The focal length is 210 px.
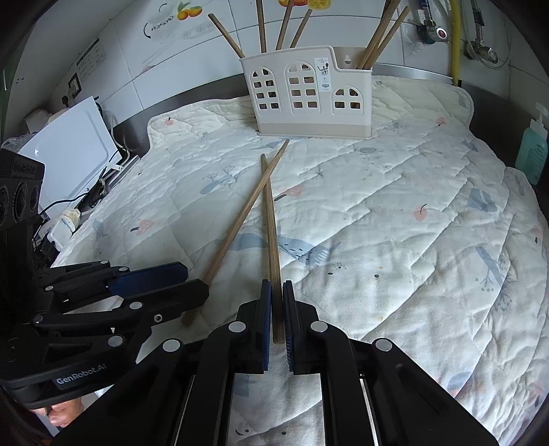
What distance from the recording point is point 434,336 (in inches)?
3.46

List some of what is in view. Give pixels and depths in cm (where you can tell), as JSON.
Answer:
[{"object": "white appliance", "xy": [69, 151]}, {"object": "teal soap bottle", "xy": [532, 148]}, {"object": "cream utensil holder", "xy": [309, 96], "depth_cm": 25.1}]

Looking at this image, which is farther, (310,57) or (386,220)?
(310,57)

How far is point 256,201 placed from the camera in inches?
8.12

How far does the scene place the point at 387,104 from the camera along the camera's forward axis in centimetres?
30.6

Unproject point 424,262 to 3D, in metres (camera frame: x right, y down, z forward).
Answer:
(0.108, 0.021, 0.123)

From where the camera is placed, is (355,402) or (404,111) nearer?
(355,402)

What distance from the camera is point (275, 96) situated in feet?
0.891

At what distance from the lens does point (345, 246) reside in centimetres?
14.9

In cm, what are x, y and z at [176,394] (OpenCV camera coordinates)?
(-3.2, 5.4, 5.0)

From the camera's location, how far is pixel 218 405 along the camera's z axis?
43 millimetres

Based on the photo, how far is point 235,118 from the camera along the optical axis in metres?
0.403

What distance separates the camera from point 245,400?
0.090m

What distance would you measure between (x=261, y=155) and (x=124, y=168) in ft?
1.105

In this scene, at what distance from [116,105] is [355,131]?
682 mm

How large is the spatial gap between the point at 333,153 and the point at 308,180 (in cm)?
6.8

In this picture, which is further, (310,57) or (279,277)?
(310,57)

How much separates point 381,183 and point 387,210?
4.2 cm
